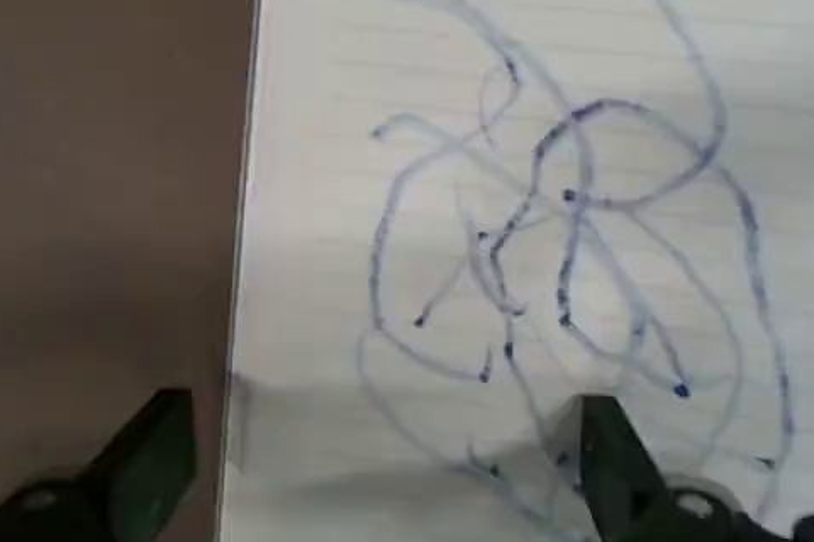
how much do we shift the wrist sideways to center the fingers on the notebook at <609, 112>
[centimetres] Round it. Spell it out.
right: five centimetres

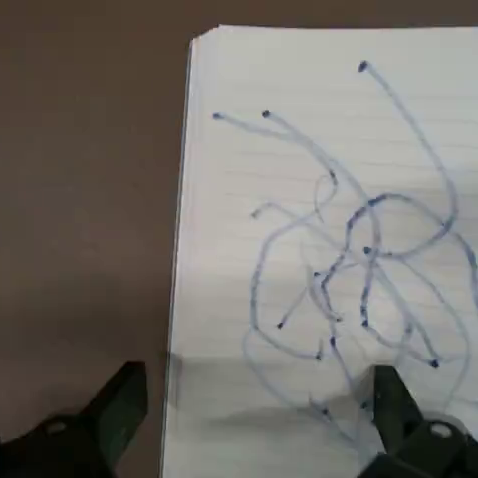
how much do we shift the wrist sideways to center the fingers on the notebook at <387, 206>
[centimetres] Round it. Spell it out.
right: five centimetres

